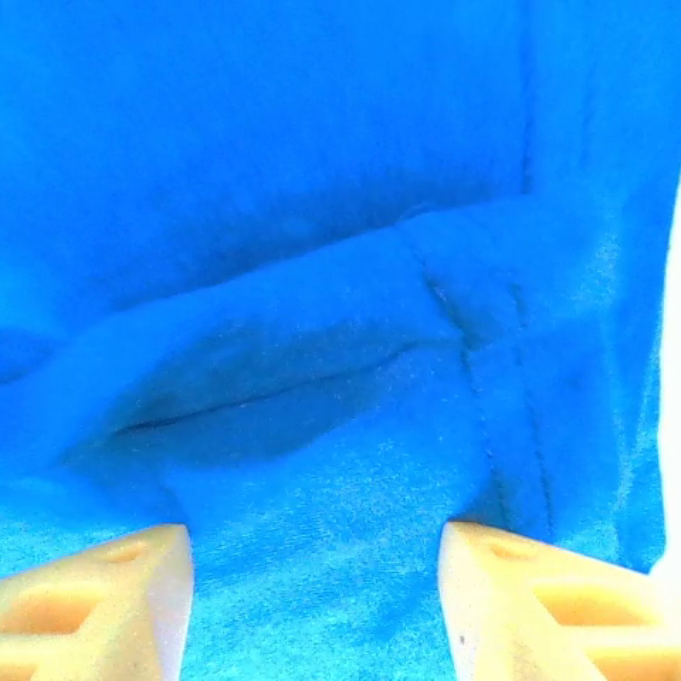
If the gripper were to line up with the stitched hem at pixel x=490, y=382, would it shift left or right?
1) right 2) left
1
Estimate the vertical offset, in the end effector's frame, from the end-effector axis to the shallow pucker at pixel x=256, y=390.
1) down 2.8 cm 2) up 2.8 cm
2
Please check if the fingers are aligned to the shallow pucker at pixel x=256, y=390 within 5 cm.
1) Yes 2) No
1
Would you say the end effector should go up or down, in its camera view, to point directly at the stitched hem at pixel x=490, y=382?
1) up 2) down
1
